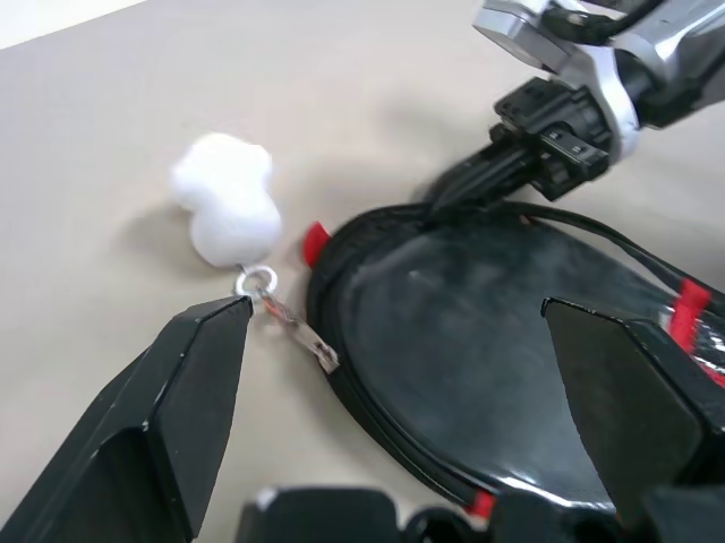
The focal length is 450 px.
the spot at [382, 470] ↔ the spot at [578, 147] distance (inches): 6.8
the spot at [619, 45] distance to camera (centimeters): 21.4
